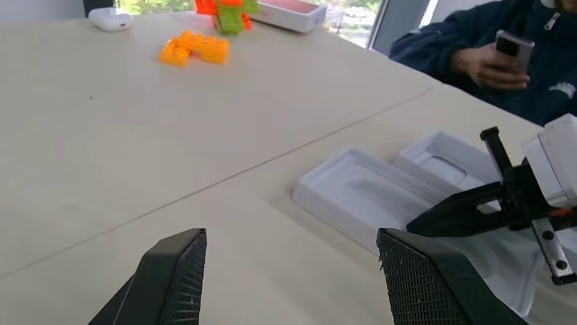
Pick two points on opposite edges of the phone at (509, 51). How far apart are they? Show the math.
True size ≈ 6.8 cm
Edges: (496, 46), (529, 59)
Apparent size = sqrt((529 - 496)^2 + (59 - 46)^2) = 35 px
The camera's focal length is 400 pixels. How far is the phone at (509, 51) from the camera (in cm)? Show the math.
Distance = focal length * true size / apparent size = 400 * 6.8 / 35 = 77.7 cm
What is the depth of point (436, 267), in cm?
7.4
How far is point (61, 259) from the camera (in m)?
0.239
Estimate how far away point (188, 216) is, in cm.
28.7
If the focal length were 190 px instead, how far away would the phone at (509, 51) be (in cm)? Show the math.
Distance = focal length * true size / apparent size = 190 * 6.8 / 35 = 36.9 cm
